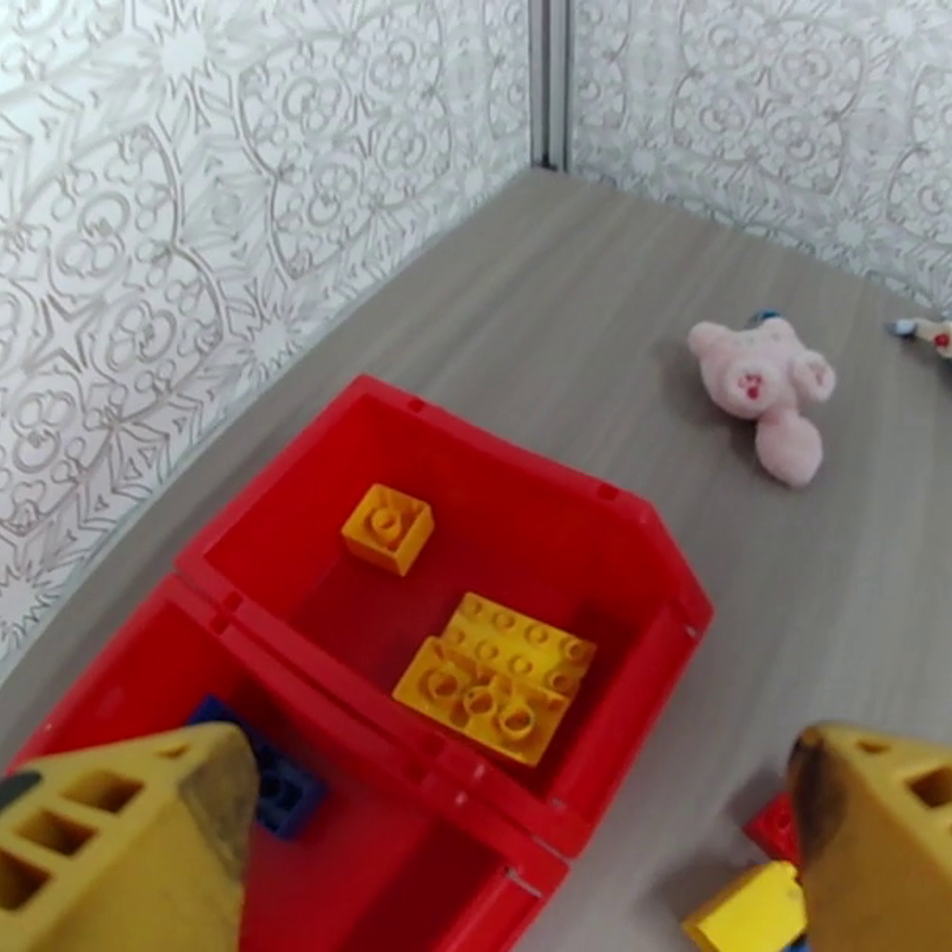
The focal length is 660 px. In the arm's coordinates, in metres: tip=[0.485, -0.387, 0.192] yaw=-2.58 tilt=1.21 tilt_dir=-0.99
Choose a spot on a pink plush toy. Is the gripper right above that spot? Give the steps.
Pink plush toy: at (766, 384)
Spot straight below the gripper: (525, 859)
Offset right in the picture ≈ 0.133 m
Offset up in the picture ≈ 0.225 m
Picture right, in the arm's axes = (cos(yaw), sin(yaw)) = (cos(-2.58), sin(-2.58)) = (-0.846, -0.533)
Picture up, in the arm's axes = (-sin(yaw), cos(yaw)) = (0.533, -0.846)
Move = offset right × picture right + offset up × picture up = 0.133 × (-0.846, -0.533) + 0.225 × (0.533, -0.846) = (0.007, -0.261) m
Target = tip + move = (0.485, -0.387) + (0.007, -0.261) = (0.492, -0.648) m
Length of the move = √(0.007² + (-0.261)²) = 0.261 m
Lined up (within 0.02 m)? 0.261 ≥ 0.02, so no
